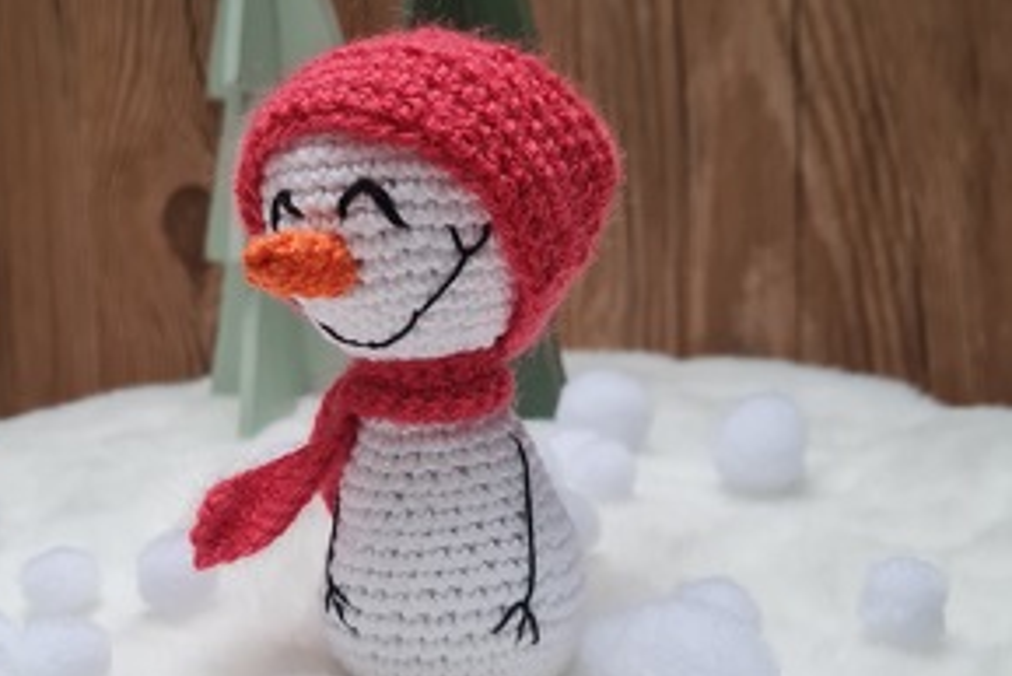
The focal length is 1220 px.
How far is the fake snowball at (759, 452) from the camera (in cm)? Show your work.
Endpoints: (759, 396), (759, 496)
Actual size ≈ 3.2 cm
Apparent size = 496 − 396 = 100 px
Depth = focal length × actual size ÷ apparent size = 1220 × 3.2 ÷ 100 = 39.0 cm
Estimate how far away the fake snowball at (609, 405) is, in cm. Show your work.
Endpoints: (562, 389), (651, 419)
Actual size ≈ 3.7 cm
Apparent size = √((651 − 562)² + (419 − 389)²) = 94 px
Depth = focal length × actual size ÷ apparent size = 1220 × 3.7 ÷ 94 = 48.0 cm
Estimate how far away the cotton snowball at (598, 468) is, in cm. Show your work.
Endpoints: (555, 464), (636, 464)
Actual size ≈ 2.5 cm
Apparent size = 636 − 555 = 81 px
Depth = focal length × actual size ÷ apparent size = 1220 × 2.5 ÷ 81 = 37.7 cm
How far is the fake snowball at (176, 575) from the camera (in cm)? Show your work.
Endpoints: (148, 542), (195, 614)
Actual size ≈ 2.2 cm
Apparent size = √((195 − 148)² + (614 − 542)²) = 86 px
Depth = focal length × actual size ÷ apparent size = 1220 × 2.2 ÷ 86 = 31.2 cm
